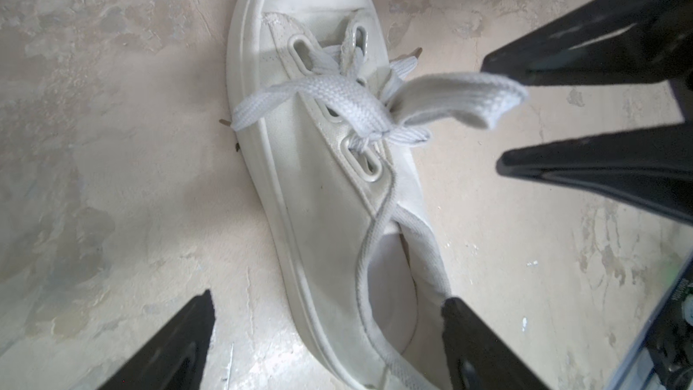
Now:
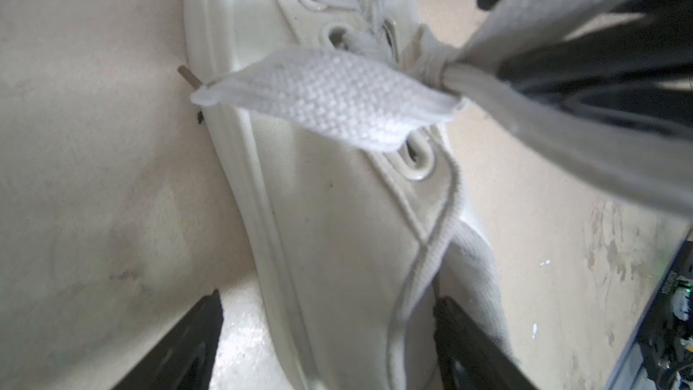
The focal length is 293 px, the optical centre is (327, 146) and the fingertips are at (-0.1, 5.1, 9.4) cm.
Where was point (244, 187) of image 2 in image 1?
[267, 190]
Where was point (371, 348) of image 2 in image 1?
[346, 287]
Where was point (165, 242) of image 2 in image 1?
[215, 234]
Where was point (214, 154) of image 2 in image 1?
[247, 172]
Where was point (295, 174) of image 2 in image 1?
[299, 181]
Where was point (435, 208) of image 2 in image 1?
[381, 196]
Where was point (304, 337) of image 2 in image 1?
[308, 292]
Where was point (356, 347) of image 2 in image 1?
[337, 289]
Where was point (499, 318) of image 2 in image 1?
[443, 278]
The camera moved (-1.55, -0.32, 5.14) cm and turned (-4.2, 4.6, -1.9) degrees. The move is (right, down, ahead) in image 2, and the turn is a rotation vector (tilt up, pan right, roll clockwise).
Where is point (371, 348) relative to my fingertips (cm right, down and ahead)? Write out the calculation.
Same point in image 1: (346, 287)
Lens distortion: small
Corrected for the turn = (346, 287) rotated by (4.2, -4.6, 1.9) degrees = (318, 261)
Disparity in y = 261 − 348 = -87 px
Pixels from centre = 261 − 146 = 115 px
Depth = (focal length × move down − pixels from centre × move ahead) / disparity = (293 × (-0.32) − 115 × 5.14) / (-87) = (-93.76 − 591.1) / (-87) = -684.86 / (-87) = 7.9 cm
Right of the camera ≈ 1.2 cm
Down from the camera ≈ 5.1 cm
Offset = (right, down, depth) − fingertips = (1.2, 5.1, 7.9) − (-0.1, 5.1, 9.4) = (1.3, 0.0, -1.5) cm
Would the fingertips close on that exact spot? yes
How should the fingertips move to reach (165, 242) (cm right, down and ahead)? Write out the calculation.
Same point in image 1: (215, 234)
Lens distortion: small
Corrected for the turn = (215, 234) rotated by (4.2, -4.6, 1.9) degrees = (187, 209)
Disparity in y = 209 − 242 = -33 px
Pixels from centre = 209 − 146 = 63 px
Depth = (focal length × move down − pixels from centre × move ahead) / disparity = (293 × (-0.32) − 63 × 5.14) / (-33) = (-93.76 − 323.82) / (-33) = -417.58 / (-33) = 12.7 cm
Right of the camera ≈ -7.0 cm
Down from the camera ≈ 3.9 cm
Offset = (right, down, depth) − fingertips = (-7.0, 3.9, 12.7) − (-0.1, 5.1, 9.4) = (-6.9, -1.2, 3.3) cm
Would the fingertips close on that exact spot? no
